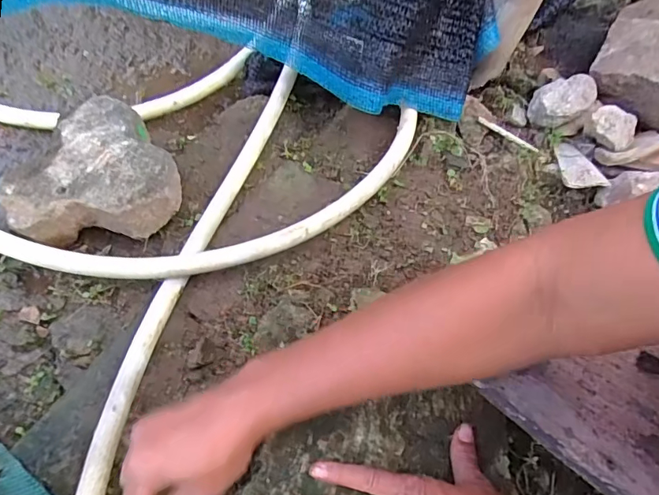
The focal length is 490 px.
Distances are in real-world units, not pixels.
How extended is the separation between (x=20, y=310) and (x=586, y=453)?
0.513m

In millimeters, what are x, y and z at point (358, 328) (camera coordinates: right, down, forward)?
(18, 51, 309)

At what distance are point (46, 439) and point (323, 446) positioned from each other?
240 millimetres

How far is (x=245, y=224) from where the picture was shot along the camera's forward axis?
52.6 cm

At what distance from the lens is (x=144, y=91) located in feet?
2.092

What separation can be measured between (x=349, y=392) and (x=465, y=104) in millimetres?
409

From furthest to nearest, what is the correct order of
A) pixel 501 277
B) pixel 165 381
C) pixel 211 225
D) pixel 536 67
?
1. pixel 536 67
2. pixel 211 225
3. pixel 165 381
4. pixel 501 277

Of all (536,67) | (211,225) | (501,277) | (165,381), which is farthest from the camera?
(536,67)

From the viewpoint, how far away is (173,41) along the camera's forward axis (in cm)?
68.0

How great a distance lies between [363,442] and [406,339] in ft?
0.420

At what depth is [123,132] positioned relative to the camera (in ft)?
1.678

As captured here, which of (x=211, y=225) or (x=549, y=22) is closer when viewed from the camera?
(x=211, y=225)

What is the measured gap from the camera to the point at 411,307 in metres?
0.302

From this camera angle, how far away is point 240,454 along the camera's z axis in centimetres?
31.3

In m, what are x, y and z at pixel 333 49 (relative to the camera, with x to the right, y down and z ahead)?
(0.005, -0.210, 0.515)

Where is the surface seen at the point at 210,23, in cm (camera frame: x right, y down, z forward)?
(-13.7, -25.7, 55.6)

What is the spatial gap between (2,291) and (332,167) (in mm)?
367

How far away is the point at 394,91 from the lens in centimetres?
54.9

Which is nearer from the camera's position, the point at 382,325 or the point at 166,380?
the point at 382,325

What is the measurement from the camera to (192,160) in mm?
557

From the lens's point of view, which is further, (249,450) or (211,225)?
(211,225)

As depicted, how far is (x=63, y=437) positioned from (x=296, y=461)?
0.210 meters

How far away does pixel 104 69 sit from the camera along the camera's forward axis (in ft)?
2.105
